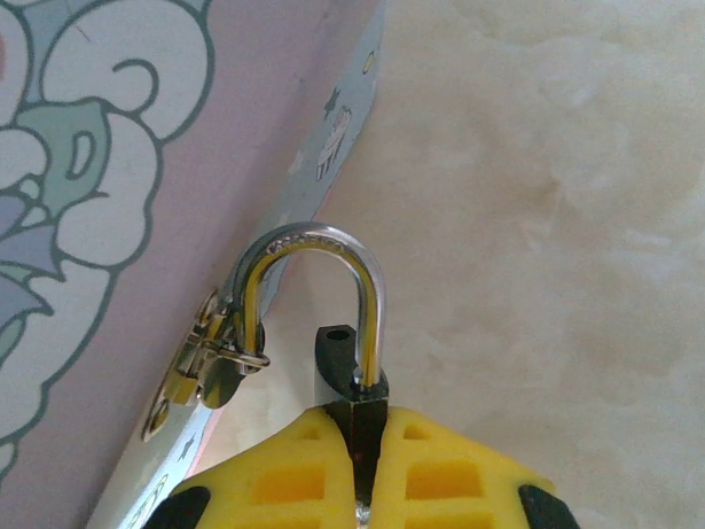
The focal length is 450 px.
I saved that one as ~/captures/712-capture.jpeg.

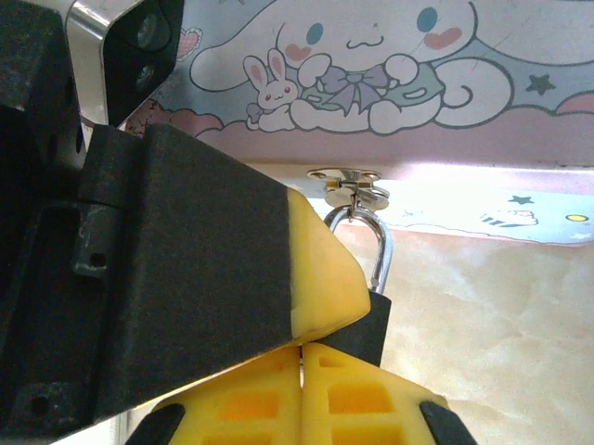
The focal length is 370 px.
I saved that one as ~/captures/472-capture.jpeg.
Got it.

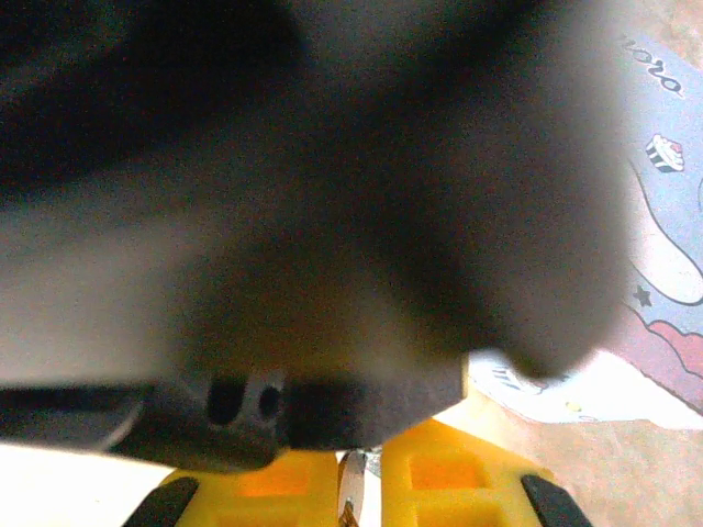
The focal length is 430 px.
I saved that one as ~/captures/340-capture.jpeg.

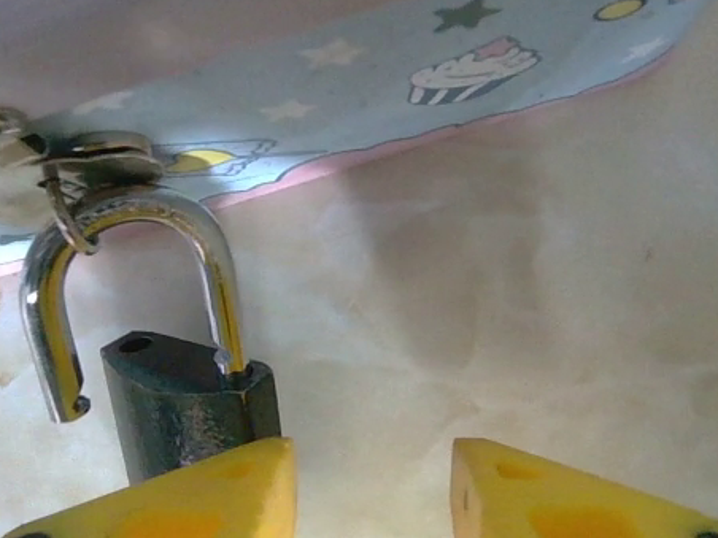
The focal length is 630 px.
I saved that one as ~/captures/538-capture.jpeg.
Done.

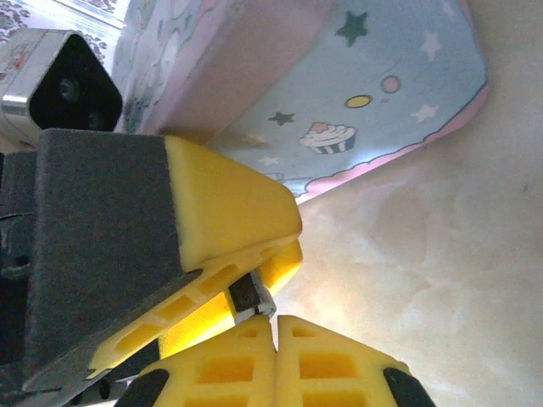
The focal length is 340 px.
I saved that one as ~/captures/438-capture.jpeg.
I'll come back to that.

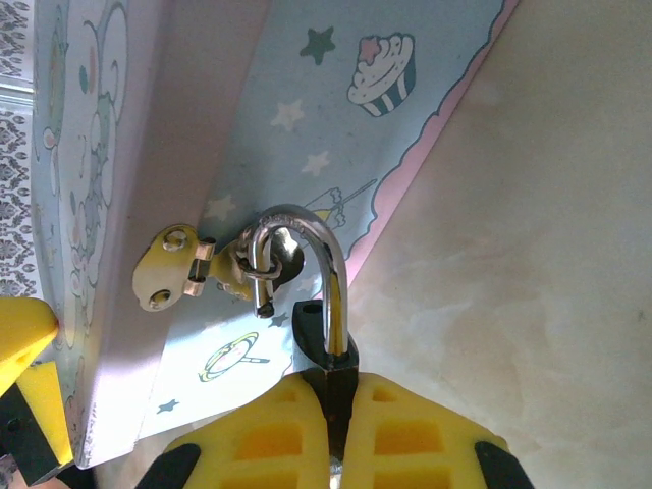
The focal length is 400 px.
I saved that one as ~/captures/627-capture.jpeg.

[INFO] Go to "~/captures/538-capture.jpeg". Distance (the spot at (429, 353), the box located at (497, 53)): 2 in
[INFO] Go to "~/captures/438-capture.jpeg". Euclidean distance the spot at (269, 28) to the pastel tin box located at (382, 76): 1 in
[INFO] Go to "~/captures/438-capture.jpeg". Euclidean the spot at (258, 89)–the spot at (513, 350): 3 in
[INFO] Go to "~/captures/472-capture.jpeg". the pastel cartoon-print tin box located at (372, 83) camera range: 4 in
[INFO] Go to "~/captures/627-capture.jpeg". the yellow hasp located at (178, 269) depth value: 3 in
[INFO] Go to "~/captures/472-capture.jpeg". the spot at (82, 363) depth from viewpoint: 2 in
